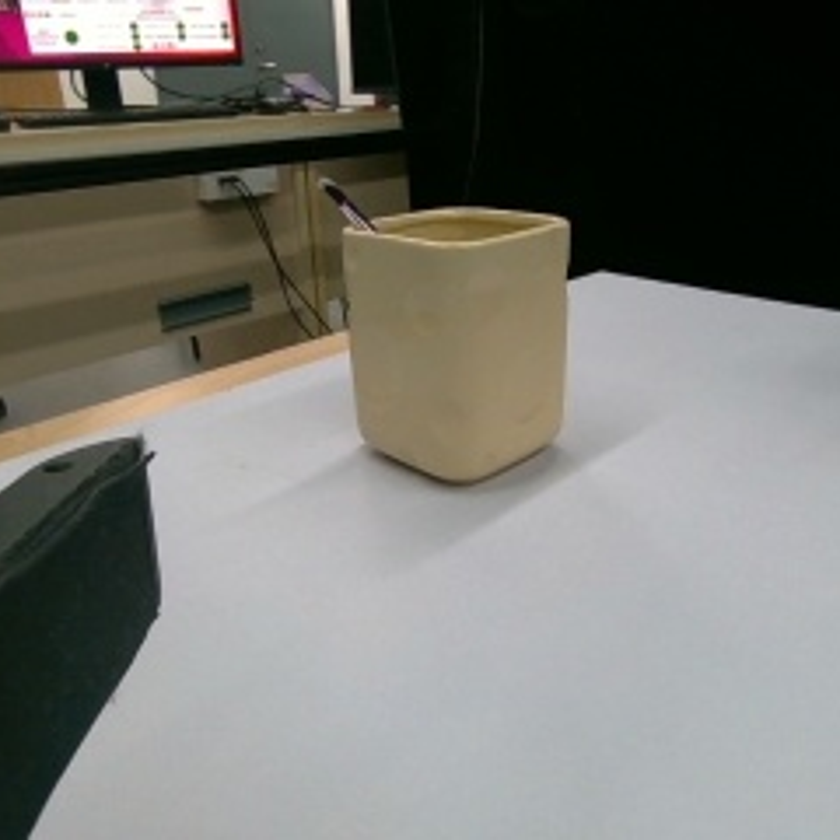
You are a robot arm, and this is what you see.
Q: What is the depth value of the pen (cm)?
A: Roughly 33 centimeters.
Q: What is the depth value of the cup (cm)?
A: Roughly 30 centimeters.
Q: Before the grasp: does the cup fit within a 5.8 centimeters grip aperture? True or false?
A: False.
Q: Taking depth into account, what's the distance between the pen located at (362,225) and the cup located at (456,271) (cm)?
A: About 6 centimeters.
